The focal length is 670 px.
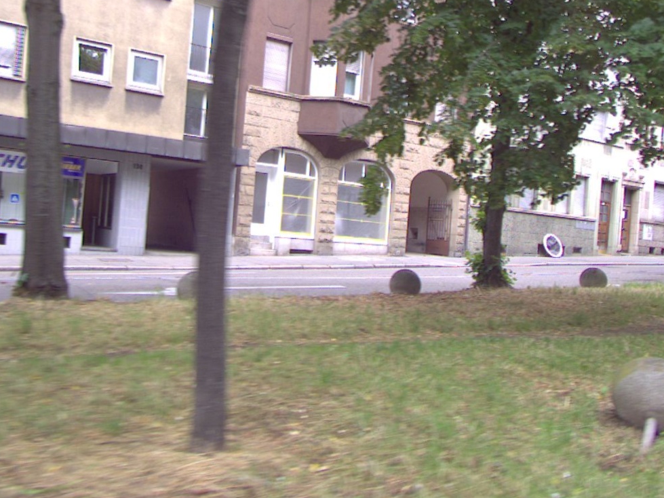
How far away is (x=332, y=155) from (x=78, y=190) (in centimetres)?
808

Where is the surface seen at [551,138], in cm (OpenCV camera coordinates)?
(258, -126, 819)

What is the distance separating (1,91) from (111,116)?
2836 mm

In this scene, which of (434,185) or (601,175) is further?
(601,175)

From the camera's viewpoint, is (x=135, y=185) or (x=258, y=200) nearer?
(x=135, y=185)

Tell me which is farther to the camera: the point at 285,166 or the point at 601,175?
the point at 601,175

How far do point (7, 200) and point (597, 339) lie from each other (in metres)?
15.2

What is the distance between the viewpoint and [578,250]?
98.5 ft

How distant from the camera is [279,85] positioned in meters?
20.7

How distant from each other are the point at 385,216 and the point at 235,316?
56.9ft

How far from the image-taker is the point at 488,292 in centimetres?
1027

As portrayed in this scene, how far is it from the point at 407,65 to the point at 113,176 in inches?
473

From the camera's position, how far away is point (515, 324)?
7834 millimetres

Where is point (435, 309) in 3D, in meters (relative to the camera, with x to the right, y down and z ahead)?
(1.20, 0.68, 8.03)

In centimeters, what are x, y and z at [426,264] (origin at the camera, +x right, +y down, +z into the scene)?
(270, 44, 1988)

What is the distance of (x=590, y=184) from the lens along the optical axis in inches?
1192

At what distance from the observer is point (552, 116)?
7807mm

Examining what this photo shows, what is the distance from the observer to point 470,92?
7.28m

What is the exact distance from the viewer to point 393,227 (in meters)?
23.6

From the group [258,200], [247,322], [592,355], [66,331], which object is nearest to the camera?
[66,331]

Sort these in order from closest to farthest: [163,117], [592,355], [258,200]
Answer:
[592,355]
[163,117]
[258,200]

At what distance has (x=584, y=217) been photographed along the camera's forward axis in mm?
30080

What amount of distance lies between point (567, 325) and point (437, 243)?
18023 mm
